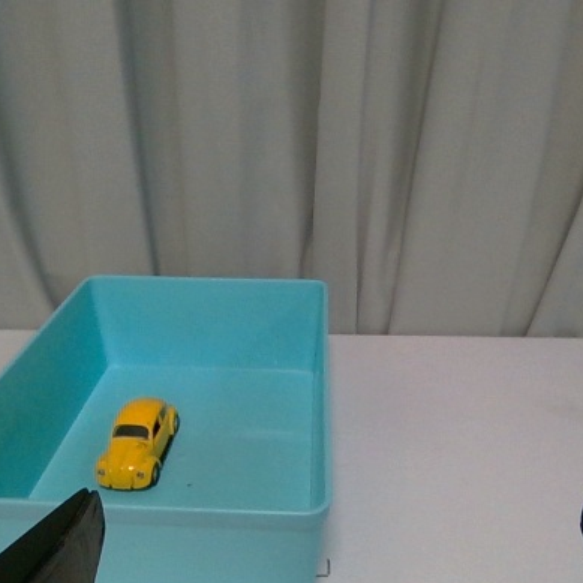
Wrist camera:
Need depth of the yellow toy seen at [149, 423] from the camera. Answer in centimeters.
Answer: around 46.6 centimeters
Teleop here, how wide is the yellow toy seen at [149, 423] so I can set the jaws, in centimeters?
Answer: around 4.3 centimeters
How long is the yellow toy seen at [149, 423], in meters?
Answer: around 0.079 meters
